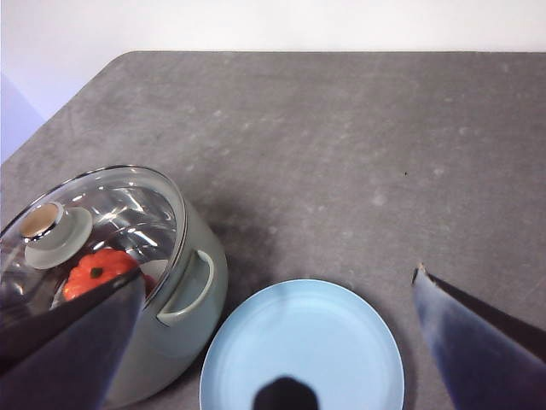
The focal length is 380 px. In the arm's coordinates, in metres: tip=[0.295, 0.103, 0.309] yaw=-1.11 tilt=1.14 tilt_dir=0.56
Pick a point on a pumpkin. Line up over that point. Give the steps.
Pumpkin: pixel (101, 270)
Where the gripper would land: below the picture
Offset right in the picture ~ -0.228 m
Offset up in the picture ~ 0.155 m
Picture right, in the arm's axes = (cos(yaw), sin(yaw)) = (cos(-1.11), sin(-1.11)) = (0.445, -0.896)
Picture up, in the arm's axes = (-sin(yaw), cos(yaw)) = (0.896, 0.445)
Move = offset right * picture right + offset up * picture up = -0.228 * (0.445, -0.896) + 0.155 * (0.896, 0.445) = (0.037, 0.273) m
New position = tip + move = (0.295, 0.103) + (0.037, 0.273) = (0.332, 0.376) m
Length of the move = sqrt(0.037**2 + 0.273**2) = 0.275 m
Already lined up (within 0.02 m)? 0.275 >= 0.02, so no
